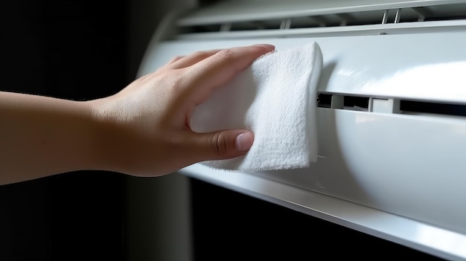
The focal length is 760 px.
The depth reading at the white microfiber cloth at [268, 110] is 0.63 m.
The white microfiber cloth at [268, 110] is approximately 0.09 m in width.
